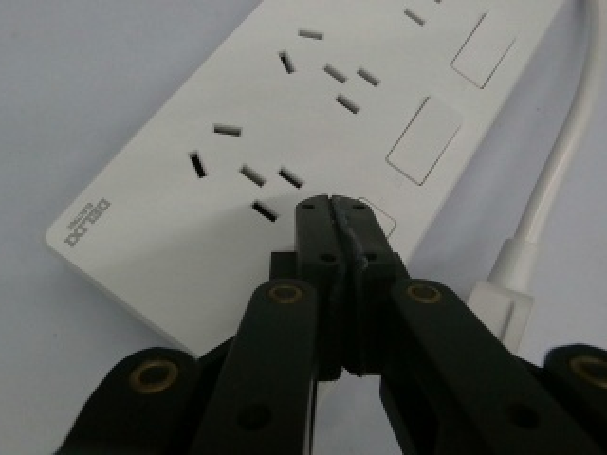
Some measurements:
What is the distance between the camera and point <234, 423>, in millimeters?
49 millimeters
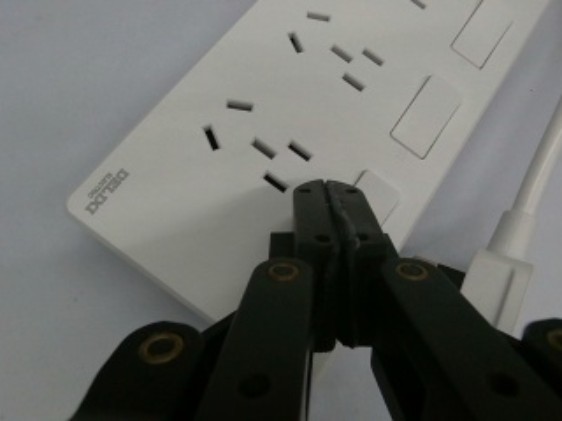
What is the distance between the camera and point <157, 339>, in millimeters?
62 millimeters
